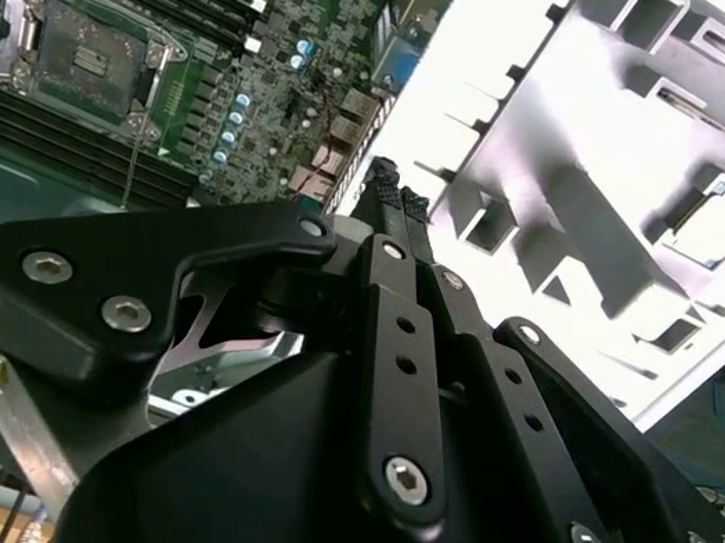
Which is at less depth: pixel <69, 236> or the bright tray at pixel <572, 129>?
pixel <69, 236>
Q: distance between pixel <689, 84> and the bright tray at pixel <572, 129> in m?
roughly 0.073 meters
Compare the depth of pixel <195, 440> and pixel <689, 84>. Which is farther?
pixel <689, 84>
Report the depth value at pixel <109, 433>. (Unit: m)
roughly 0.071 meters
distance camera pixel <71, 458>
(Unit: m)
roughly 0.066 meters
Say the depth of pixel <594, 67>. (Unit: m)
roughly 0.333 meters
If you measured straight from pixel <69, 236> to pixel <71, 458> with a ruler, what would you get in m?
roughly 0.032 meters
